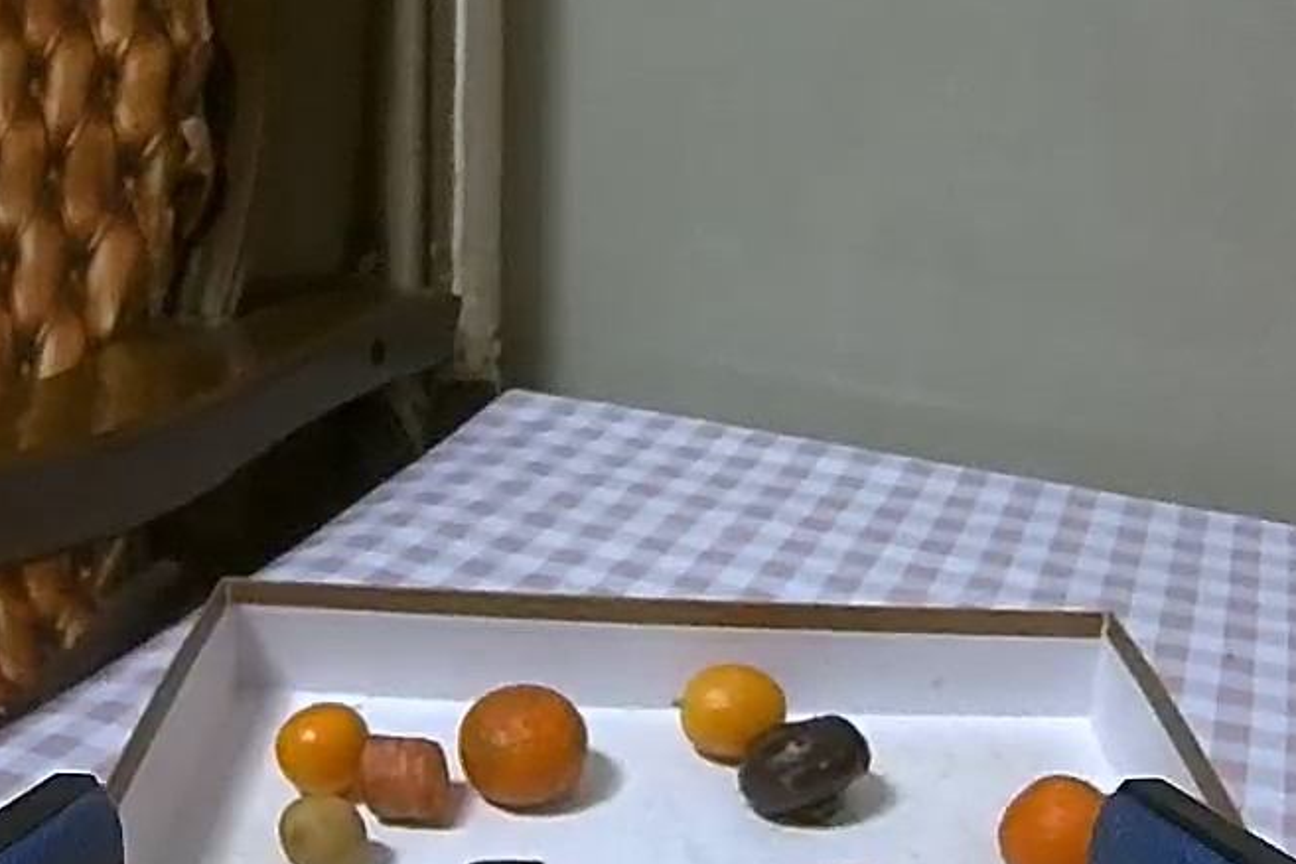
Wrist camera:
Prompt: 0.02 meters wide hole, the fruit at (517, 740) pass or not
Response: No.

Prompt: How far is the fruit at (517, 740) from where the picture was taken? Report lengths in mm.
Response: Approx. 461 millimeters.

